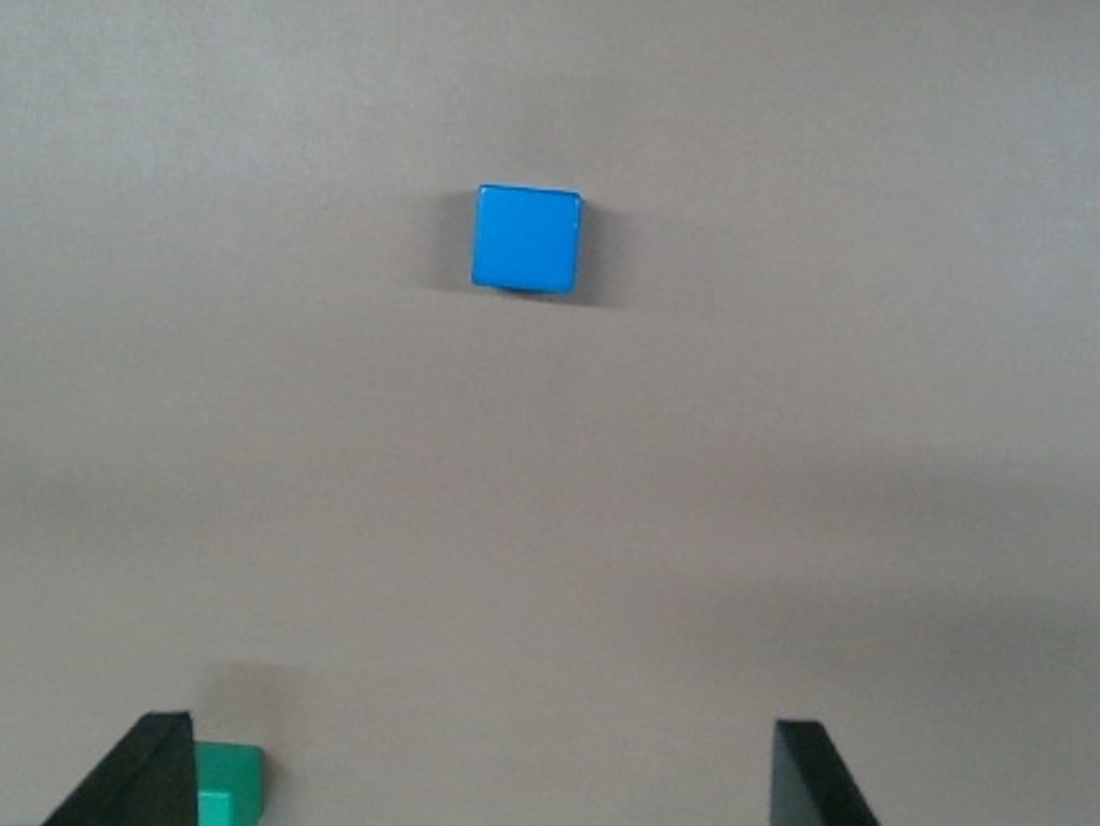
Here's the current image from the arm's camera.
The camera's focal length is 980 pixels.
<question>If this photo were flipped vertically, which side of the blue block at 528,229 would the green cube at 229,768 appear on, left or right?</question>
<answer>Left.</answer>
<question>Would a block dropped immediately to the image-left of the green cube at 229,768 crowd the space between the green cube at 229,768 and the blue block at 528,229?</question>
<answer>No.</answer>
